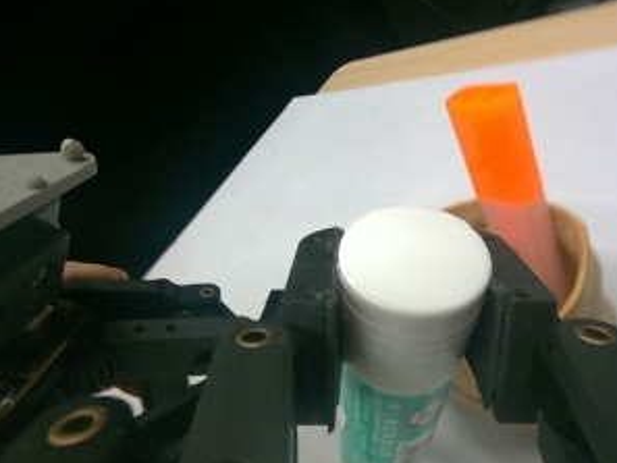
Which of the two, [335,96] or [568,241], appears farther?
[335,96]

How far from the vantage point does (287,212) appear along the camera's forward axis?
42.0 cm

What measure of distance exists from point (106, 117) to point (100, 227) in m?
0.248

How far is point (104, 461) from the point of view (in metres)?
0.051

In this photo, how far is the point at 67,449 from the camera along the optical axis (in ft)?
0.171

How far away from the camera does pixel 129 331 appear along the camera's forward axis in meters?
0.150

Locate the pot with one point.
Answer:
(572, 260)

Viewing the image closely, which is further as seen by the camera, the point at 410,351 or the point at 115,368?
the point at 115,368

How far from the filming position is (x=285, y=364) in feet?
0.204

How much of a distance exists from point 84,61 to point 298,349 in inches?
44.91

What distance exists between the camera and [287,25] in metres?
1.399

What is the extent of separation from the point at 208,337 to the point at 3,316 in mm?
54

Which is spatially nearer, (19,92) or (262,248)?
(262,248)

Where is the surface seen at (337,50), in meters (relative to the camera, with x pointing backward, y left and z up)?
(-1.455, -0.097, 0.581)

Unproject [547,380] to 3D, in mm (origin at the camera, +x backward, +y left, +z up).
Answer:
(-64, -36, -23)

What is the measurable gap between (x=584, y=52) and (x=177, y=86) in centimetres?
102.2

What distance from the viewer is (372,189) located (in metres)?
0.364

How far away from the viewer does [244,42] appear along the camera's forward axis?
1.272 meters
